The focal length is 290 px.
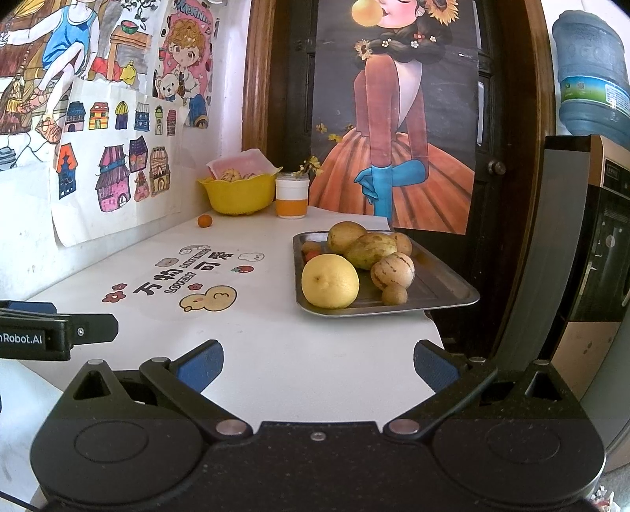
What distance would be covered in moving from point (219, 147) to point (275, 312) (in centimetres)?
67.6

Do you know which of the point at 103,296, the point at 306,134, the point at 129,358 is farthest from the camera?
the point at 306,134

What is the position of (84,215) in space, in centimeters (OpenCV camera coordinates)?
(-35.8, -8.7, 34.1)

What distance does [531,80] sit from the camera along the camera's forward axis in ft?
1.97

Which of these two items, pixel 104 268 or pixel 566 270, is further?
pixel 566 270

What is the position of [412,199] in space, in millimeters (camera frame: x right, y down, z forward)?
(330, -257, 982)

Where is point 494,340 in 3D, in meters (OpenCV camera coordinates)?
(0.641, 0.247, 0.915)

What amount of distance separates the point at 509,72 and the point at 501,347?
3.291ft

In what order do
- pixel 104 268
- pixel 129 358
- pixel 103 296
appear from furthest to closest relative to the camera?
pixel 104 268 → pixel 103 296 → pixel 129 358

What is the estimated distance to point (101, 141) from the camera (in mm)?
339

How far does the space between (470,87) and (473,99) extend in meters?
0.05

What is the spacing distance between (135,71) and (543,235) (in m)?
1.06

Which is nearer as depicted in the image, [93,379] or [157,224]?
[93,379]

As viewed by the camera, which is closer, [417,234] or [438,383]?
[438,383]

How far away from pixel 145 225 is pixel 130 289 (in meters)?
0.25

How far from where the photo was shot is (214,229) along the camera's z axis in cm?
58.5

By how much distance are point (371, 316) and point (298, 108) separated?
891 millimetres

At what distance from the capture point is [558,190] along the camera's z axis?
575 mm

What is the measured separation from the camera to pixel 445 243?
1.03 meters

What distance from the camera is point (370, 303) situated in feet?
1.02

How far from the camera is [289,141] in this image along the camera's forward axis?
0.97m

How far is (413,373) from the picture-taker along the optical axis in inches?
8.29

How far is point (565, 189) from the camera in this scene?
0.55 metres
